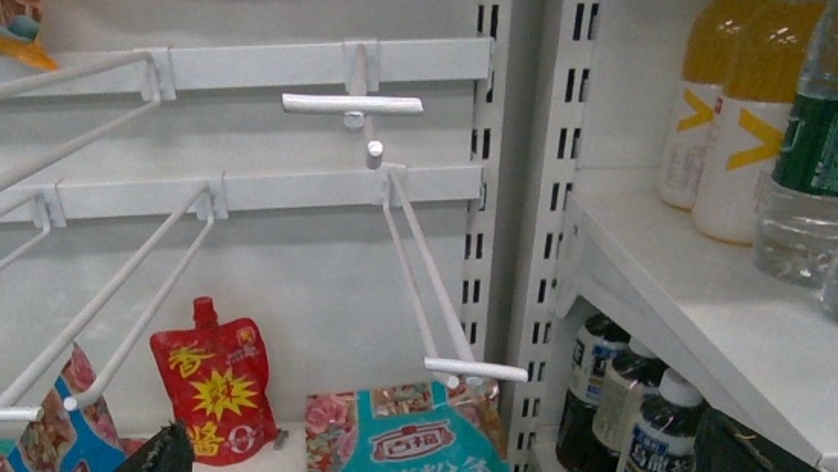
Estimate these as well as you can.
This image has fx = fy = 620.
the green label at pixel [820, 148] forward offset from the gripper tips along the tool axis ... 0.275 metres
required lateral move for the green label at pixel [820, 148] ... right
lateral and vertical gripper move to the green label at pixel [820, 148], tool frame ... right by 0.245 metres, down by 0.027 metres
